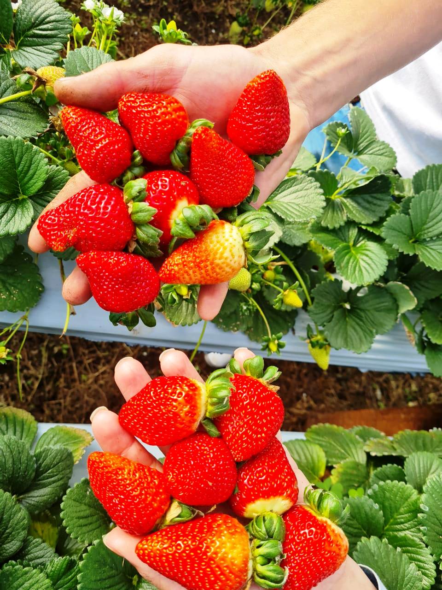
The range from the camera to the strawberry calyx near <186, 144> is 38 centimetres.
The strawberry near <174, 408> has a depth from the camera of 36 centimetres.
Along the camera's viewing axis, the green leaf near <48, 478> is 44 centimetres out.
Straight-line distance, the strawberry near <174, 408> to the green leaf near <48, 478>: 13 centimetres.
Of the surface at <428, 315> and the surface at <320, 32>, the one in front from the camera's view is the surface at <320, 32>.
